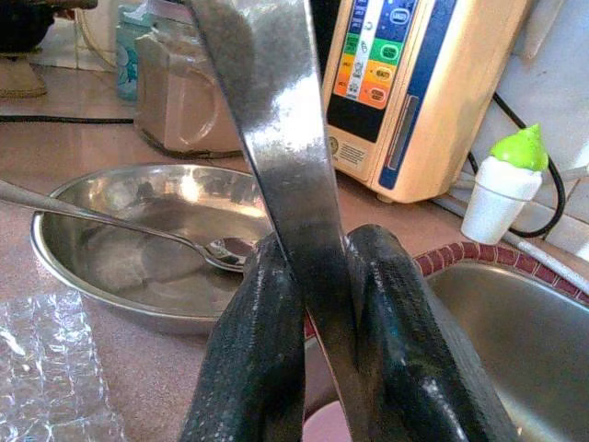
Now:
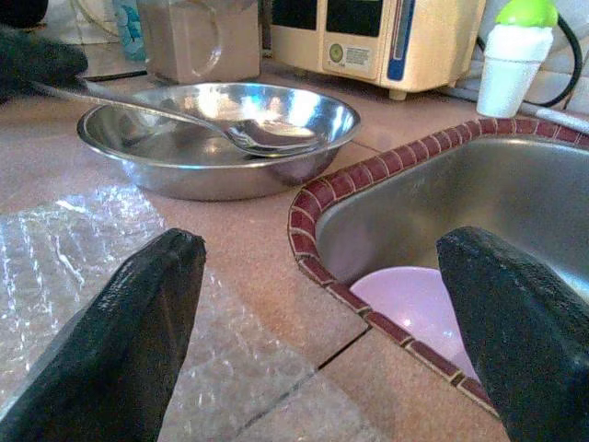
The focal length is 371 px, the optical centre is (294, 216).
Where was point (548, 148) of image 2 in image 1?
[527, 283]
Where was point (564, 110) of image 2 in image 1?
[543, 241]
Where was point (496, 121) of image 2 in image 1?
[479, 246]
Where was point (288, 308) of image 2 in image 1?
out of view
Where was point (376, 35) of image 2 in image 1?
[374, 141]
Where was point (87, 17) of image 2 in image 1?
[89, 45]
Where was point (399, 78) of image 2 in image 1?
[390, 187]
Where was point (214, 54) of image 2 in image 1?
[207, 125]
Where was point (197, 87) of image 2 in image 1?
[181, 169]
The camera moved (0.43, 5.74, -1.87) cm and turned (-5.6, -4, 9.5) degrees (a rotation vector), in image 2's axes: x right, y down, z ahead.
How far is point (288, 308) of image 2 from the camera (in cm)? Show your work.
Match in image 1: out of view, so can't triangulate
Depth by eye ≈ 14.1 cm
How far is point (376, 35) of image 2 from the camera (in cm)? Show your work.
Match in image 1: (374, 141)
Lens distortion: small
Corrected for the turn = (374, 141) rotated by (5.6, 4, -9.5) degrees = (387, 86)
Disparity in y = 86 - 35 = 51 px
Pixels from centre = 86 - 216 = -130 px
Depth = (focal length × move down - pixels from centre × move ahead) / disparity = (371 × 5.74 - (-130) × (-1.87)) / 51 = (2129.54 - 243.1) / 51 = 1886.44 / 51 = 37.0 cm
